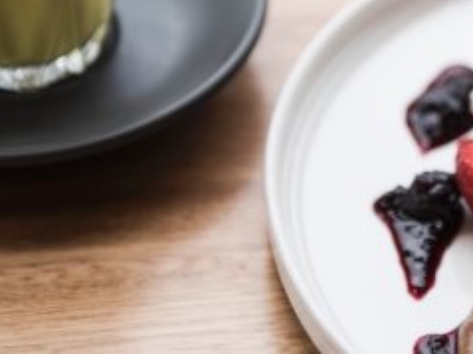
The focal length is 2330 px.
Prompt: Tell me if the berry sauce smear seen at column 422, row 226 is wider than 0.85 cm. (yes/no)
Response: yes

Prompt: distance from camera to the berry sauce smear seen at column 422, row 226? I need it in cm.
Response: 57.1 cm.

